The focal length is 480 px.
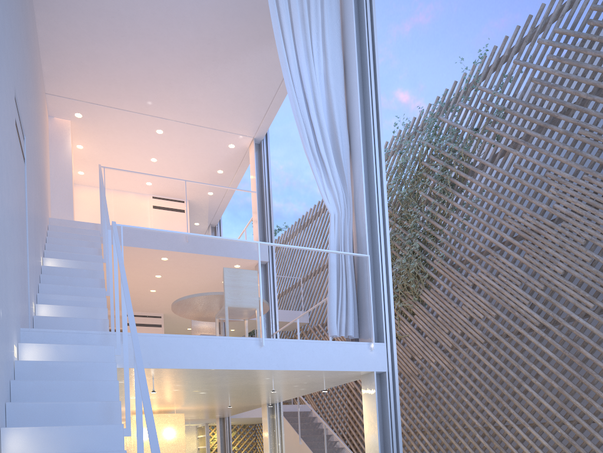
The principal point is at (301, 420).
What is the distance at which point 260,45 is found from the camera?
3507mm

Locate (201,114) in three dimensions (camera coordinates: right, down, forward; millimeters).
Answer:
(-865, -2659, 4197)

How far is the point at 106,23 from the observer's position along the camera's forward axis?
326 cm

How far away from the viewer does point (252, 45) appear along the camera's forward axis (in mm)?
3504

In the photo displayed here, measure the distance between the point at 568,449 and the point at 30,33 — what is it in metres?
4.45

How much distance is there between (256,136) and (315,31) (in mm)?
1765

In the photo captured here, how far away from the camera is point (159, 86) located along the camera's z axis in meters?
3.85

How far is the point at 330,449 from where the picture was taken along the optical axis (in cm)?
599

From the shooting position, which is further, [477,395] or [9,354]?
[477,395]

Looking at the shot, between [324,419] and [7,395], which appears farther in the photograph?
[324,419]

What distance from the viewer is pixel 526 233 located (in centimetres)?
388

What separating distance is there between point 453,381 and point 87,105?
5.01 metres

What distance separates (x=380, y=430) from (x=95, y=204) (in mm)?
4340

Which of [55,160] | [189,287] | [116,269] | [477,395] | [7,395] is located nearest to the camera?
[7,395]

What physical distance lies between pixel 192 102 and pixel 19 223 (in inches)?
103

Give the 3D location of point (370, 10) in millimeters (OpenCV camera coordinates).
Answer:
(413, -2470, 2914)

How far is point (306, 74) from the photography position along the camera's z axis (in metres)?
2.79

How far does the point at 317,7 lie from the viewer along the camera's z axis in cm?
288

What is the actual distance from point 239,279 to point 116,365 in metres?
0.93

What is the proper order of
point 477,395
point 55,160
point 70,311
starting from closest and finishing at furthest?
point 70,311 < point 55,160 < point 477,395

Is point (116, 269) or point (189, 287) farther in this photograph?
point (189, 287)

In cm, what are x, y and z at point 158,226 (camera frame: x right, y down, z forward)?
(-162, -220, 547)

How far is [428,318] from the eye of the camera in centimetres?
482
